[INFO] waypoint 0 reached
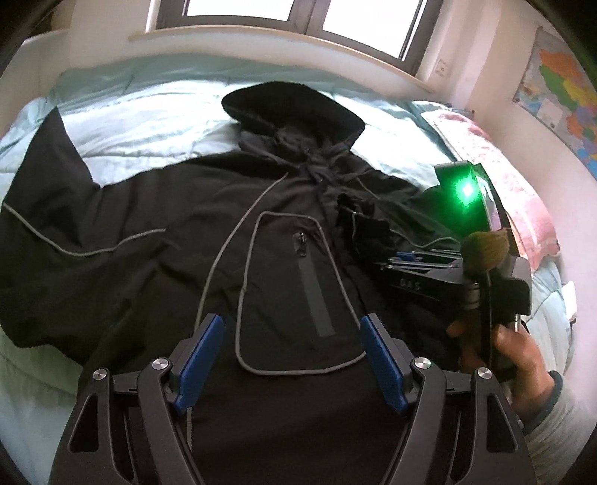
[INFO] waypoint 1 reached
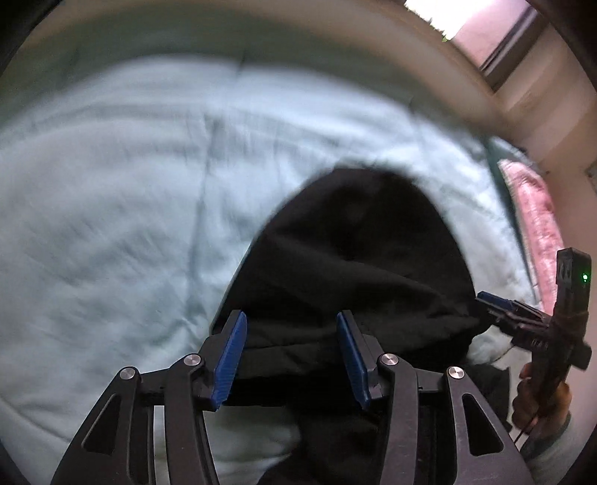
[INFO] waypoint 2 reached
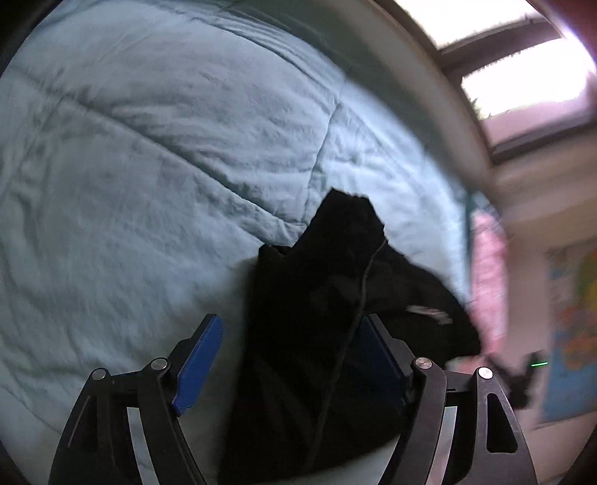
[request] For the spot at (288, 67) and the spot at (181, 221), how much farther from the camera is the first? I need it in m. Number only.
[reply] 0.132
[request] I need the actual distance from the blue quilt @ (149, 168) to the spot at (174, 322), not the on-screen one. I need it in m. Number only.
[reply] 0.152
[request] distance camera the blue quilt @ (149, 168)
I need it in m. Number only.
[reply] 0.185
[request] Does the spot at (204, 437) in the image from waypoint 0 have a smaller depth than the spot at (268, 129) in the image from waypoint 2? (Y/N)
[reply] Y
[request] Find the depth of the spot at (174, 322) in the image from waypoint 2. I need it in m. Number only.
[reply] 0.184
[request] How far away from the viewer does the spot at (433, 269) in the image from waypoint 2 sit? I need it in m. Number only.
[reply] 0.543
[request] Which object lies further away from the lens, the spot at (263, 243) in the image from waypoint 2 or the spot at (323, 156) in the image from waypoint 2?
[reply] spot at (323, 156) in the image from waypoint 2
